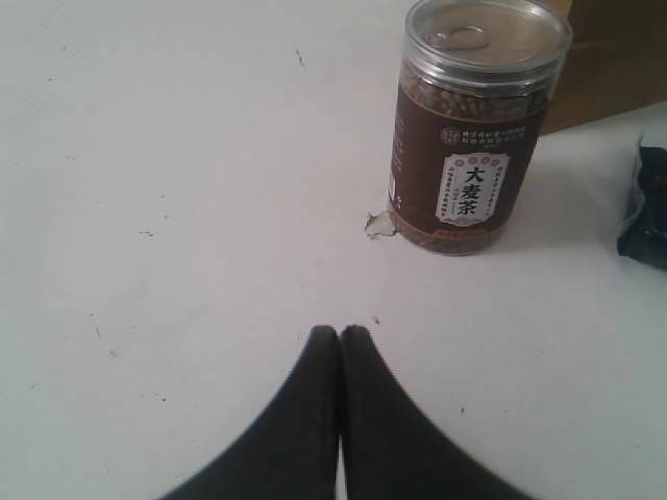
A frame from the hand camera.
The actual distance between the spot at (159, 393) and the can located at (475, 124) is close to 19 cm.
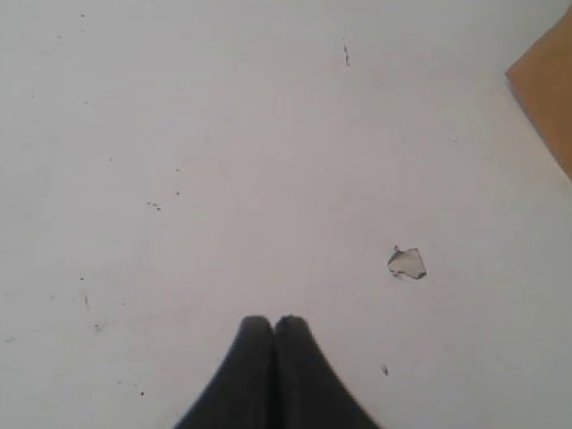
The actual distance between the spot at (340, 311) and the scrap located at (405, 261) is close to 5 cm.
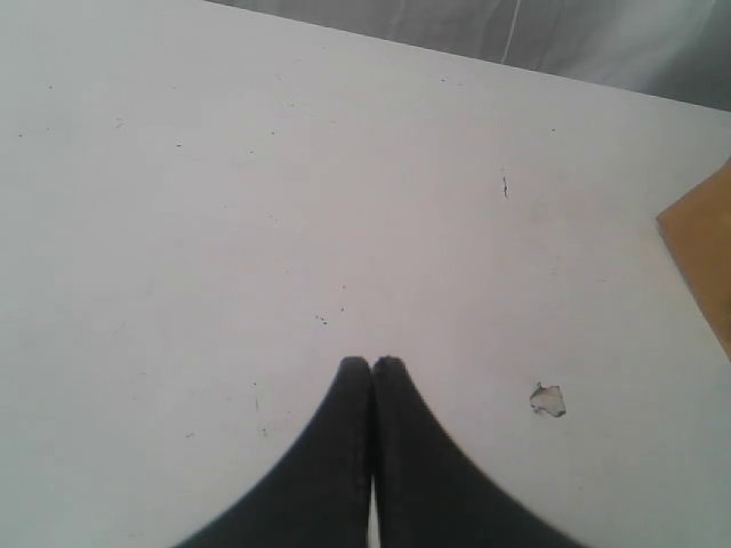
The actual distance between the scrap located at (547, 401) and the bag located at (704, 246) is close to 18 cm.
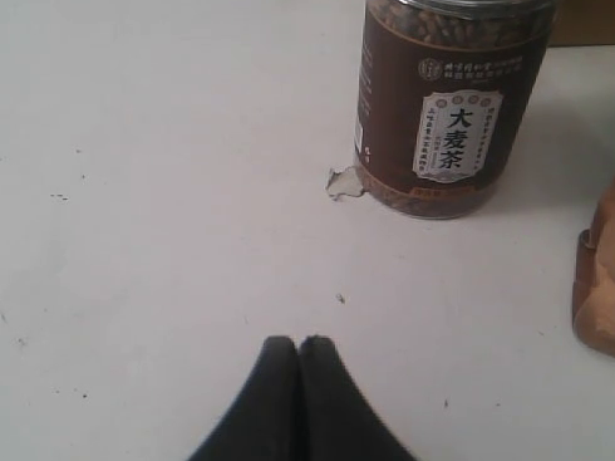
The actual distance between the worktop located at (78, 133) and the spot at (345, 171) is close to 15 cm.
